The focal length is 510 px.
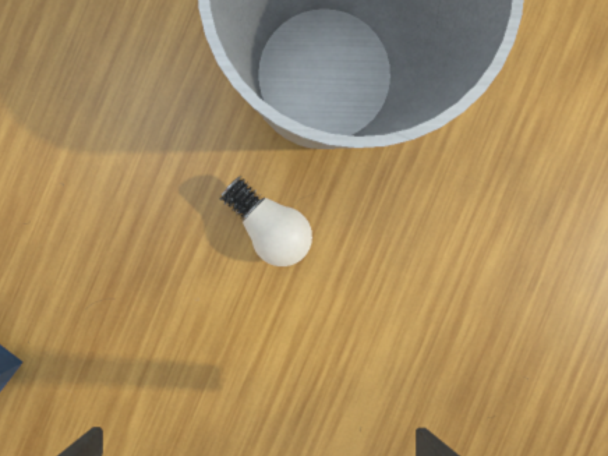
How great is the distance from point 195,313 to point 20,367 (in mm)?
79

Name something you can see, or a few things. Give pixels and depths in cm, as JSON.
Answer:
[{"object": "cup", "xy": [360, 53], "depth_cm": 22.1}, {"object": "bulb", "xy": [269, 225], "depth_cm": 19.8}]

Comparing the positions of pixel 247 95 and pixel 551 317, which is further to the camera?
pixel 551 317

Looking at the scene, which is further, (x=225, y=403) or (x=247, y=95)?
(x=225, y=403)

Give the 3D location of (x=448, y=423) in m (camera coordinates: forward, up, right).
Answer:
(0.227, -0.085, 0.062)

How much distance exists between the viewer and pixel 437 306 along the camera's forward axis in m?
0.23

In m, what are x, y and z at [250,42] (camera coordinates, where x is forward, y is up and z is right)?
(0.195, 0.071, -0.021)

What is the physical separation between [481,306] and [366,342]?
0.05 m

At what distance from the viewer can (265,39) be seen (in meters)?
0.21

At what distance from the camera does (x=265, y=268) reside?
22.0cm

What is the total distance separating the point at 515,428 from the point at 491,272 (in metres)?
0.07

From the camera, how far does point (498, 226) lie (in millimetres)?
229

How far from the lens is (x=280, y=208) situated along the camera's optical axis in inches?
8.01

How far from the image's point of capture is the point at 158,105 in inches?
8.55

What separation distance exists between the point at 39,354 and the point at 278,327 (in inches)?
4.09

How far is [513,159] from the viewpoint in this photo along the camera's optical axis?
0.23 m

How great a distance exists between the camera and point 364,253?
0.736 ft
